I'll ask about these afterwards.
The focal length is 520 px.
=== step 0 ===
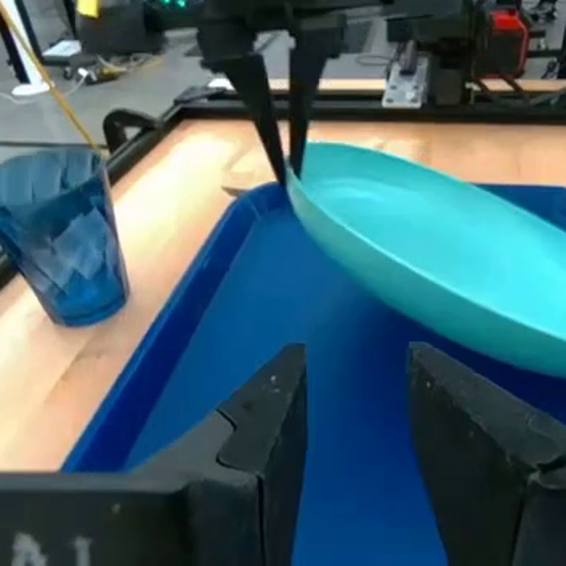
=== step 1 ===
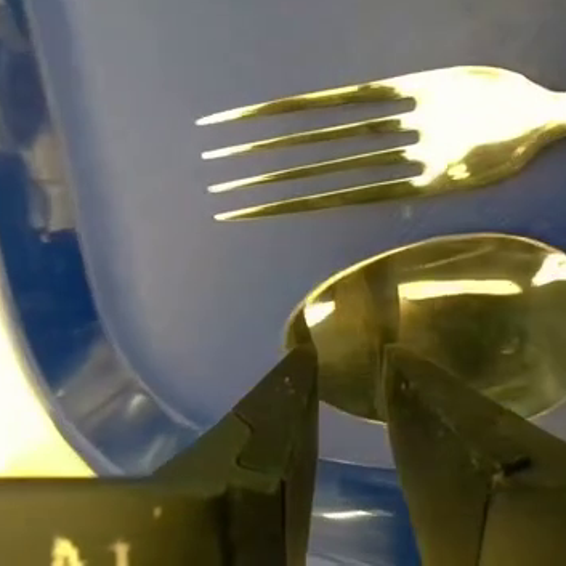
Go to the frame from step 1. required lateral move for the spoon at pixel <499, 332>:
right
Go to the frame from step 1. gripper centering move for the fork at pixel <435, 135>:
2 cm right, 5 cm up
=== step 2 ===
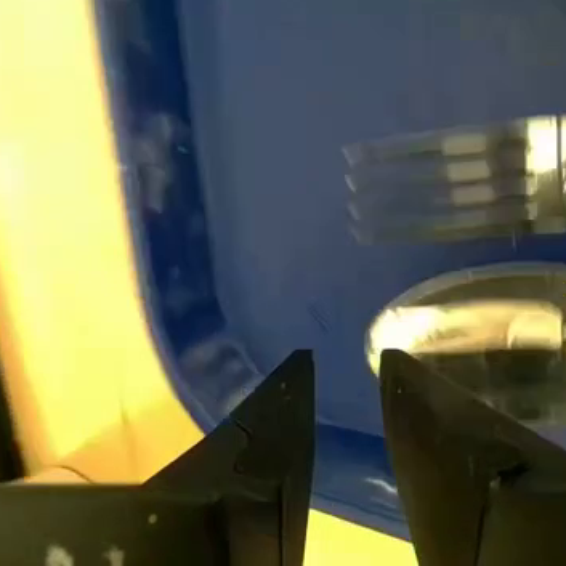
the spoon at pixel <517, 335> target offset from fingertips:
4 cm right, 0 cm up, 1 cm forward
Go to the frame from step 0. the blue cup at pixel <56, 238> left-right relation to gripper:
left
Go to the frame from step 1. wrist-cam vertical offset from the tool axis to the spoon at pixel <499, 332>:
1 cm up
